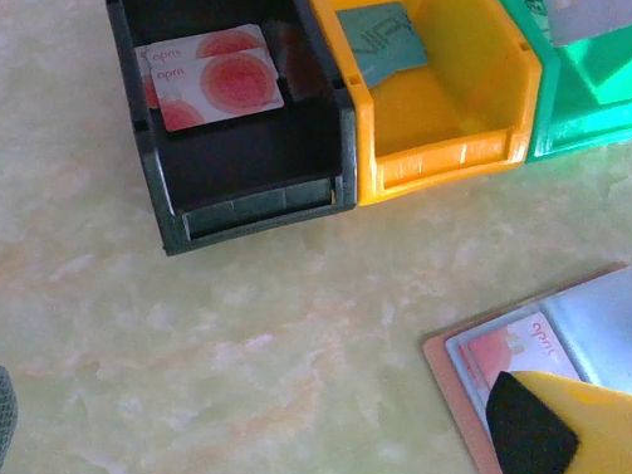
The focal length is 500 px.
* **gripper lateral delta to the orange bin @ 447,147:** Right by 120 mm.
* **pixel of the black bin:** 246,204
